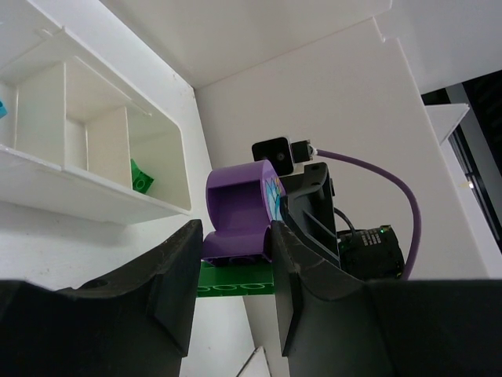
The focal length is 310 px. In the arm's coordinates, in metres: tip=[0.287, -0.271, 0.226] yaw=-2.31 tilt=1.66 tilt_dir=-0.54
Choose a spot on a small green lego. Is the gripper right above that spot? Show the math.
Small green lego: at (230, 280)
Spot straight below the gripper: (238, 227)
Offset right in the picture: about 0.013 m, after correcting for the viewing angle (in raw pixels, the point is left of the landing spot)
Offset up in the picture: about -0.020 m
Picture right, in the arm's axes = (cos(yaw), sin(yaw)) = (cos(-2.31), sin(-2.31)) = (-0.674, -0.739)
Picture up, in the arm's axes = (-sin(yaw), cos(yaw)) = (0.739, -0.674)
Move = offset right * picture right + offset up * picture up = 0.013 * (-0.674, -0.739) + (-0.020) * (0.739, -0.674) = (-0.024, 0.004) m
New position = tip + move = (0.287, -0.271) + (-0.024, 0.004) = (0.263, -0.267) m
Distance to move = sqrt((-0.024)^2 + 0.004^2) = 0.024 m
Lined up (within 0.02 m)? 0.024 >= 0.02, so no
